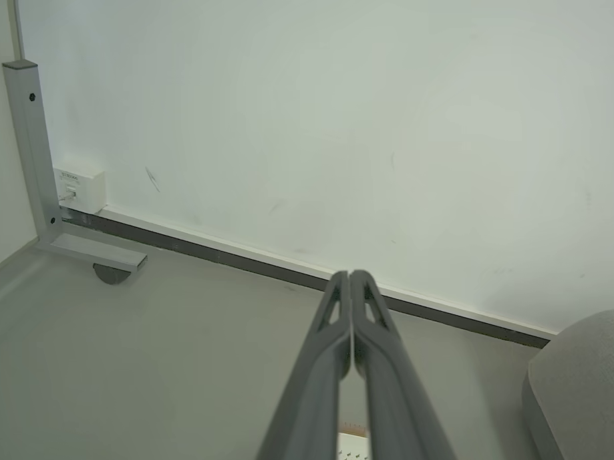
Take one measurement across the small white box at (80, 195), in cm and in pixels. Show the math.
Physical size: about 9.5 cm
Endpoints: (79, 166), (82, 211)
Size in pixels = sqrt((82 - 79)^2 + (211 - 166)^2) = 45 px
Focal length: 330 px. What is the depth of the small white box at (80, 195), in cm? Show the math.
Depth = focal length * physical size / size in pixels = 330 * 9.5 / 45 = 69.7 cm
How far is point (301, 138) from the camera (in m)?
0.629
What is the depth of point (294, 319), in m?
0.735
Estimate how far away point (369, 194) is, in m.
0.688
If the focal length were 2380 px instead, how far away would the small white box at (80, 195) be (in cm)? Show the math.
Depth = focal length * physical size / size in pixels = 2380 * 9.5 / 45 = 502.4 cm
